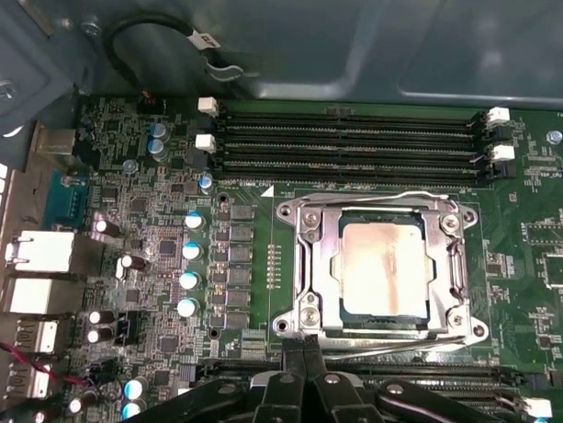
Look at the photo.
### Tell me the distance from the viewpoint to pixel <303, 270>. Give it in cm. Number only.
18

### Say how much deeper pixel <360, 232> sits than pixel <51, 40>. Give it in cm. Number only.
5

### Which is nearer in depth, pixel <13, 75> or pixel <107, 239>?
pixel <13, 75>

